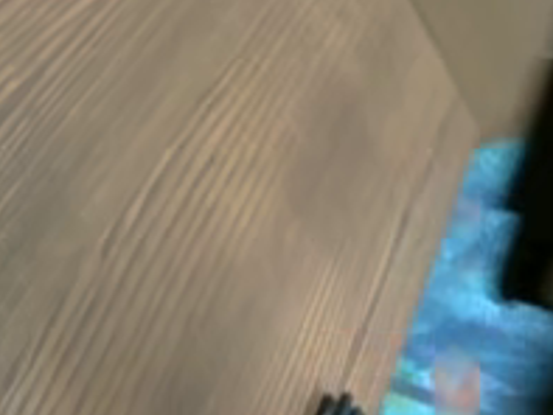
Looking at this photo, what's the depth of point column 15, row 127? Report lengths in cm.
Approximately 46.5 cm
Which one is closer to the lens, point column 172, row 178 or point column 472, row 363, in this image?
Point column 172, row 178
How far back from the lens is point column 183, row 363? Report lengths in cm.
Approximately 52.9 cm
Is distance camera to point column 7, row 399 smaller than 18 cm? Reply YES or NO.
NO
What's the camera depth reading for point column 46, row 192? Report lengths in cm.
Approximately 47.2 cm
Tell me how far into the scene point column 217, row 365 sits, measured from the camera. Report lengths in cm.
Approximately 55.5 cm
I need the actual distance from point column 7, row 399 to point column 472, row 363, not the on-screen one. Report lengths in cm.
Approximately 85.2 cm
